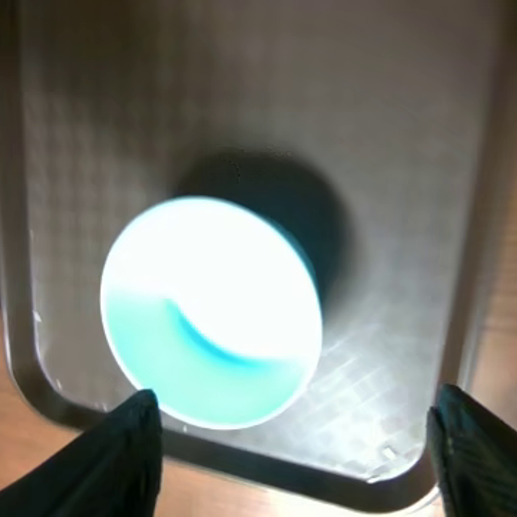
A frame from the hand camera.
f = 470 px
<question>Align with the blue bowl at pixel 211,309: left or right?</question>
<answer>For the blue bowl at pixel 211,309, it's left.</answer>
<question>Along the gripper's pointing direction, how far is the fingertip plane from the blue bowl at pixel 211,309 (mm)?</question>
<answer>Estimated 172 millimeters.</answer>
